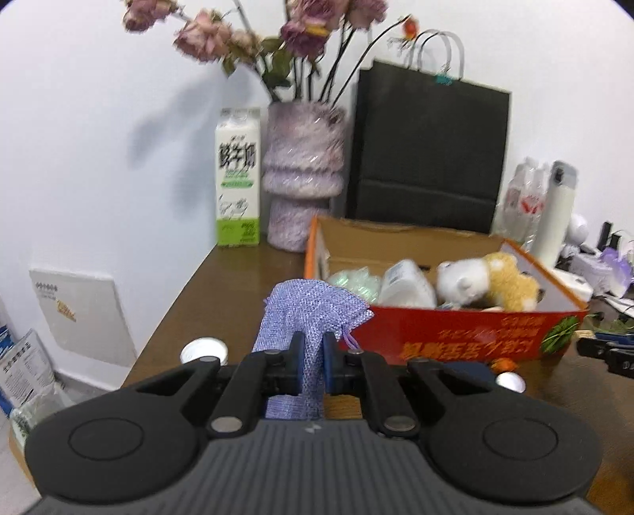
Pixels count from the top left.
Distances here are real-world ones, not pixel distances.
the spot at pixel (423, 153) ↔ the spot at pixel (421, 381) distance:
43.2 cm
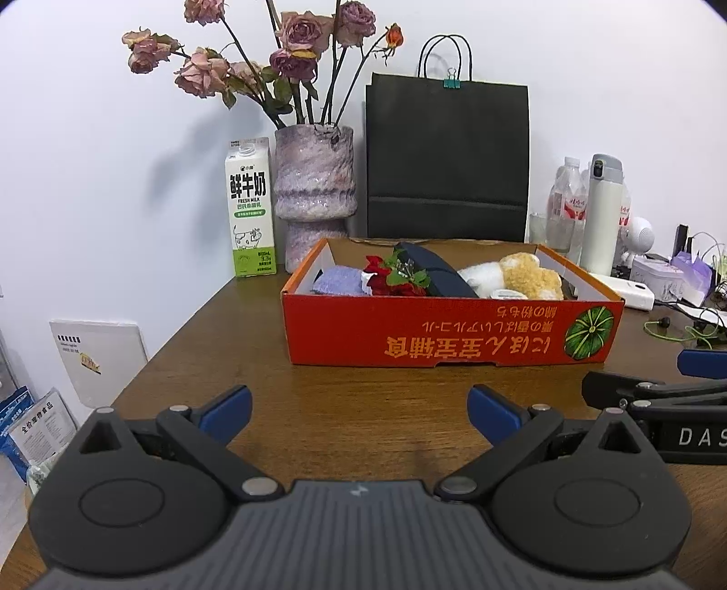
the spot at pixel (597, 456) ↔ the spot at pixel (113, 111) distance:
90.6 cm
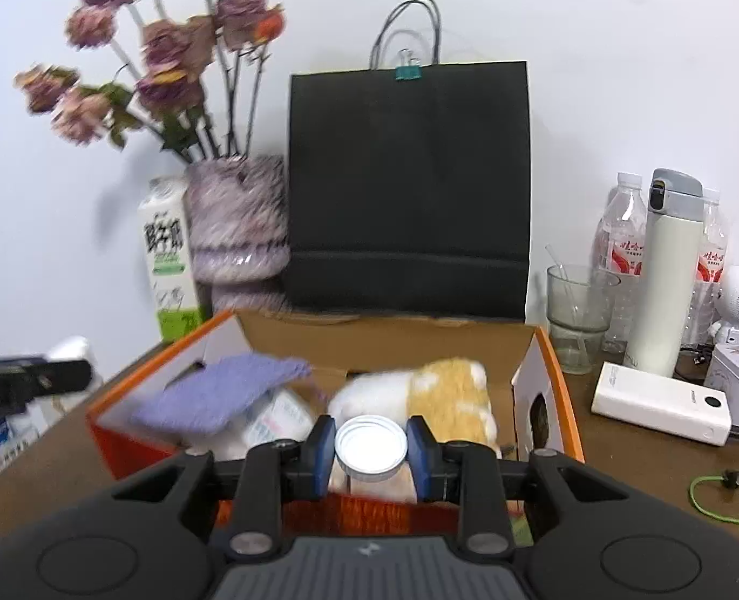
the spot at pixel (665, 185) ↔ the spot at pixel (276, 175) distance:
41.8 cm
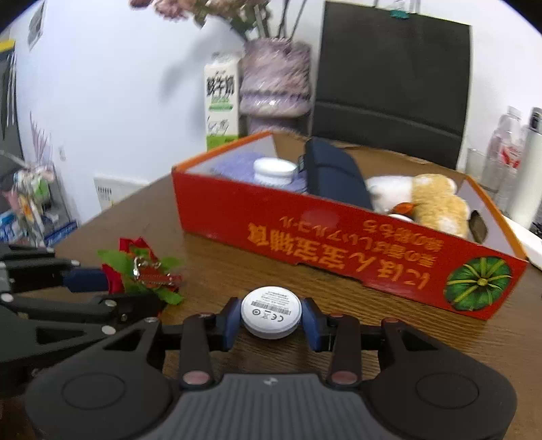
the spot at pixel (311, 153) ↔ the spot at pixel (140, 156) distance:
73.3 cm
